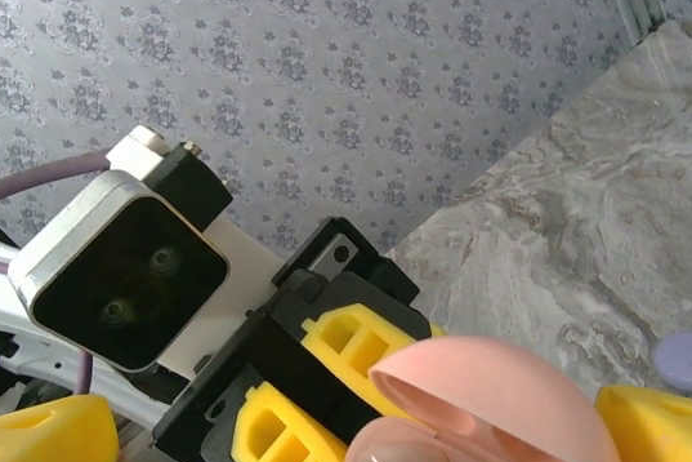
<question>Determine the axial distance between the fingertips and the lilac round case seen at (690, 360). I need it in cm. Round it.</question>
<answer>Roughly 23 cm ahead of the tips.</answer>
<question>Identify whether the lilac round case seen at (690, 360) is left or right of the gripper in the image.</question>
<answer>Hmm, right.</answer>
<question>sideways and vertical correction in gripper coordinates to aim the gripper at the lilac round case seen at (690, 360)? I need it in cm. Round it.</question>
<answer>It's 27 cm to the right and 20 cm down in the gripper's frame.</answer>
